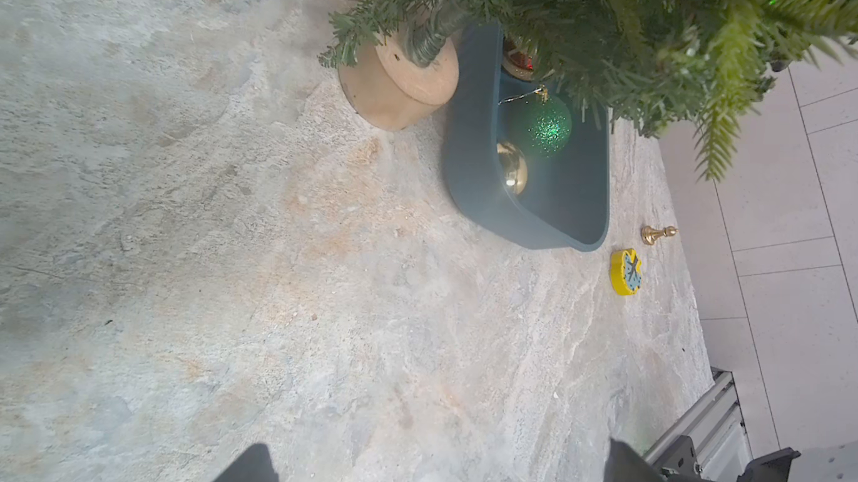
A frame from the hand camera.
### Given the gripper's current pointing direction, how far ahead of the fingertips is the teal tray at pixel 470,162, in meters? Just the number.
0.243

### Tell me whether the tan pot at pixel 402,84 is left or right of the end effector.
left

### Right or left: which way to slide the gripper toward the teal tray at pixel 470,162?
right

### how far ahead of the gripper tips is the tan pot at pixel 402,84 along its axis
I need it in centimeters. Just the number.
22.4

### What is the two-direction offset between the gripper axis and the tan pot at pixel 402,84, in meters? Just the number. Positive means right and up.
(-0.029, 0.034)

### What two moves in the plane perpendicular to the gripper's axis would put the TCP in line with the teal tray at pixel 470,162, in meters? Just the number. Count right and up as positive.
(0.020, -0.025)

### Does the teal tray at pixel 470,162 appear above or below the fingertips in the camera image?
above

